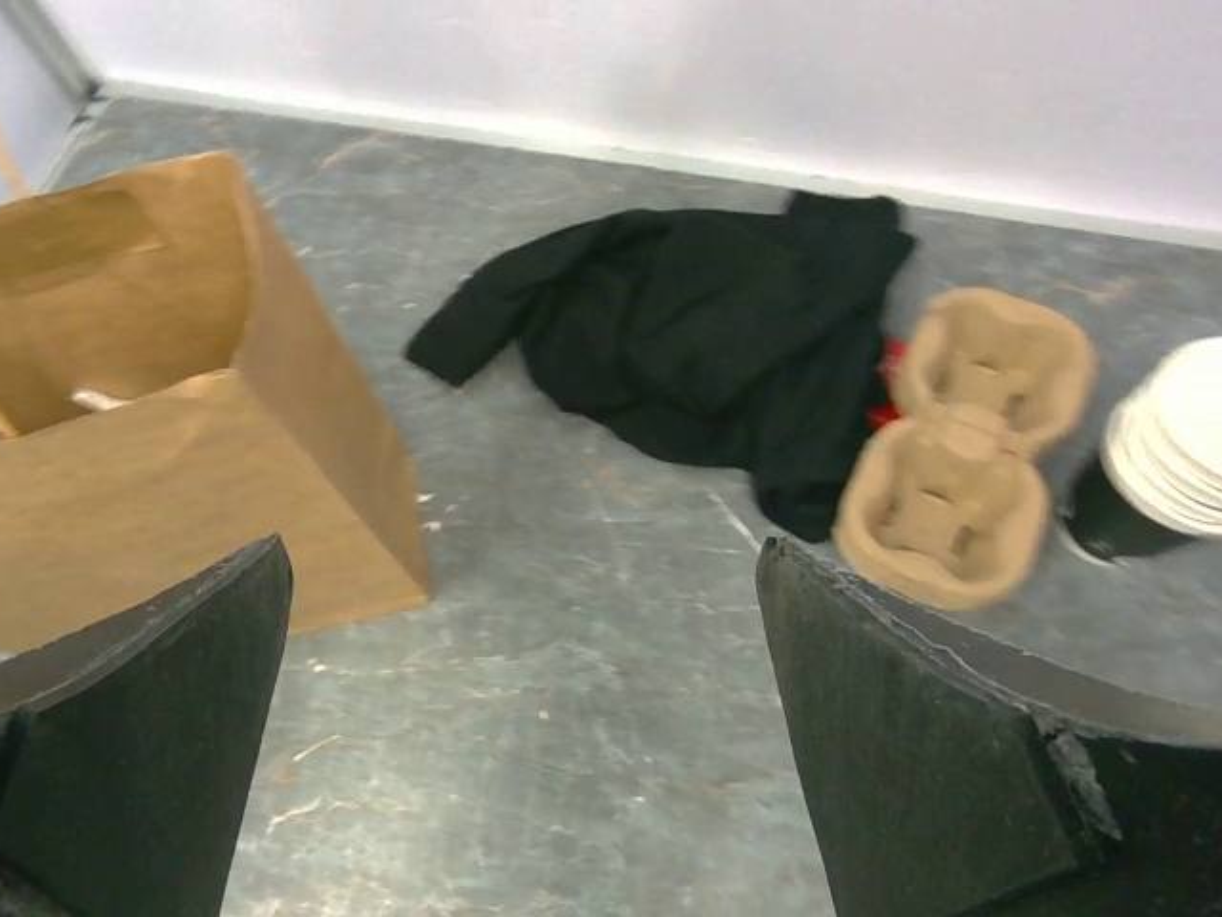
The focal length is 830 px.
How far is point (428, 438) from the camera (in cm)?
64.6
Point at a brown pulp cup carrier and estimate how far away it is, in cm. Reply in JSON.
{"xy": [948, 501], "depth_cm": 53.0}
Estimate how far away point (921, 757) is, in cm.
8.8
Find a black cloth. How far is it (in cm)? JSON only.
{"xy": [688, 319], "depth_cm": 57.7}
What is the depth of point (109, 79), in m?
0.901
